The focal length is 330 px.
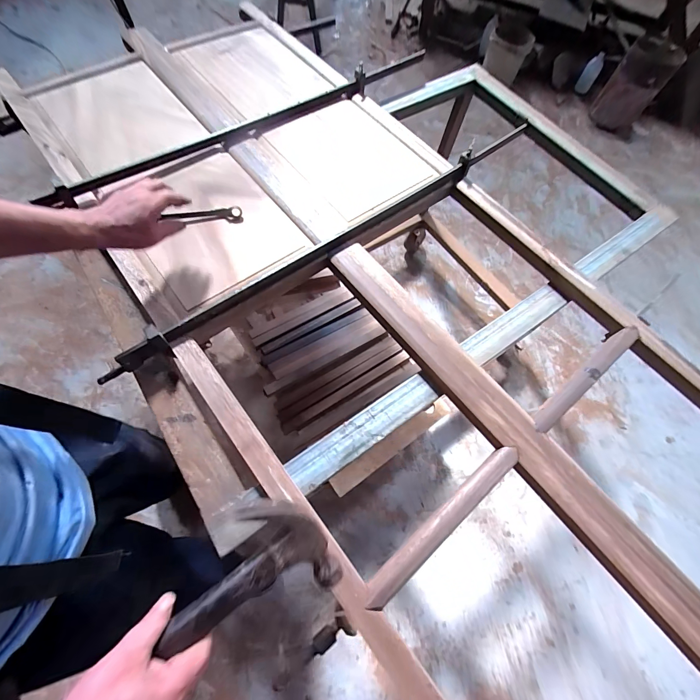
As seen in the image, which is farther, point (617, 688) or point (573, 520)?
point (617, 688)

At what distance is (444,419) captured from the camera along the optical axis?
4.181 feet

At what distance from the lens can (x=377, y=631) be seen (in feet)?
1.312

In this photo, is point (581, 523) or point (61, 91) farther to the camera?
point (61, 91)

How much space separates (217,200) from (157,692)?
2.238ft

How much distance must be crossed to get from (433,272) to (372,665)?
57.44 inches

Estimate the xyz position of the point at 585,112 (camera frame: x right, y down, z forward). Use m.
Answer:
(1.466, -1.474, 2.059)

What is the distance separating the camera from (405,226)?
4.480 feet

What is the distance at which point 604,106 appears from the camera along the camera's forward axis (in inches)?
75.48

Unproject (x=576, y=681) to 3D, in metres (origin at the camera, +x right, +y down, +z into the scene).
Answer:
(0.667, 0.974, 0.973)

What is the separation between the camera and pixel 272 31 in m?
0.887

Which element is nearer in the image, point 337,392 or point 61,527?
point 61,527

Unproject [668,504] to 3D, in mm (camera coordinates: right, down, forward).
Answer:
(1136, 551, 1181)

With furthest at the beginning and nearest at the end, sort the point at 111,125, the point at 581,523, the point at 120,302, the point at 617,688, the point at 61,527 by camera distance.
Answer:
the point at 617,688, the point at 111,125, the point at 120,302, the point at 581,523, the point at 61,527

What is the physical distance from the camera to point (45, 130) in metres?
0.678

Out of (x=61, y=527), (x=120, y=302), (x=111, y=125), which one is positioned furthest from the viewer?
(x=111, y=125)

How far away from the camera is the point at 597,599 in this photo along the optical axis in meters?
1.071

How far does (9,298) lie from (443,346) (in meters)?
1.687

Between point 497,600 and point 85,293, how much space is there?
1.858 meters

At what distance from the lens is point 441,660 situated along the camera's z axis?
3.181 feet

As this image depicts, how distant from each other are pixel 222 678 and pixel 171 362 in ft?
3.128

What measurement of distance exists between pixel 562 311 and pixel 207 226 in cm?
143.7

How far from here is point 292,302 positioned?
3.952ft
